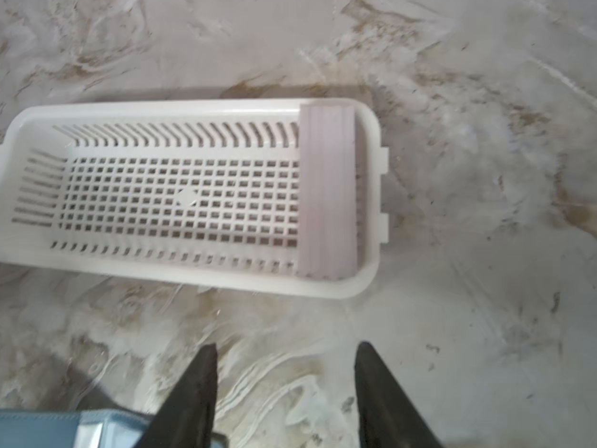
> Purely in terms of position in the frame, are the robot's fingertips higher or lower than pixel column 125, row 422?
higher
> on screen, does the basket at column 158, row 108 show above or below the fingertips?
above
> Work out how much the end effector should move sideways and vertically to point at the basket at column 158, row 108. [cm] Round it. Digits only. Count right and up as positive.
-8, 3
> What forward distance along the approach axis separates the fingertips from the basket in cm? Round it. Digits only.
15
